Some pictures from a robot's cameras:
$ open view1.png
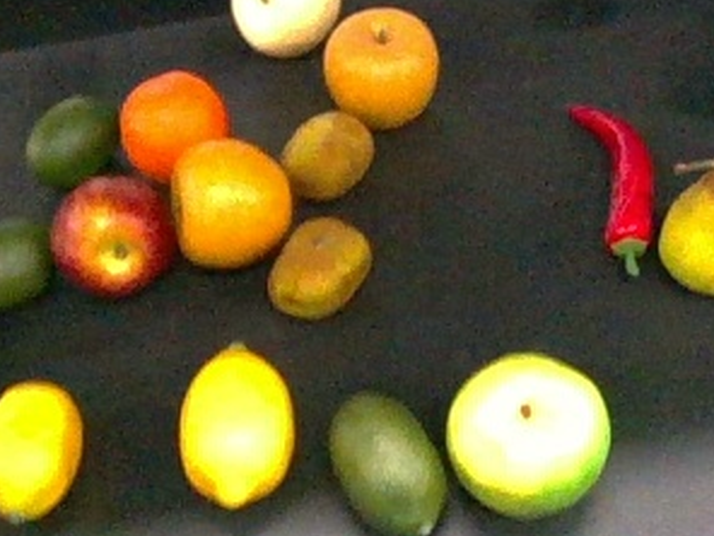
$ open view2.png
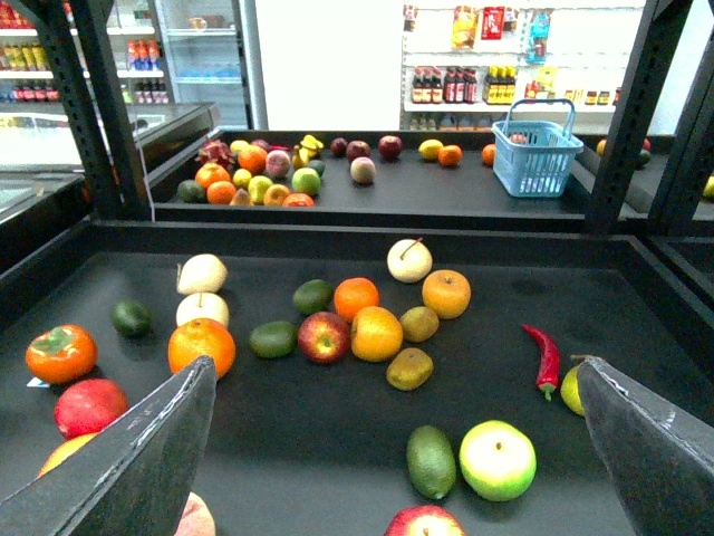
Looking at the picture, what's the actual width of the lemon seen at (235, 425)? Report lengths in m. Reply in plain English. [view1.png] Approximately 0.064 meters.
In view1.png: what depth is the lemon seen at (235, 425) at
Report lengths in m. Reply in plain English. The depth is 0.523 meters.
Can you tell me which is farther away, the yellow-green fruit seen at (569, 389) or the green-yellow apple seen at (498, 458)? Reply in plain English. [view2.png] The yellow-green fruit is the more distant one.
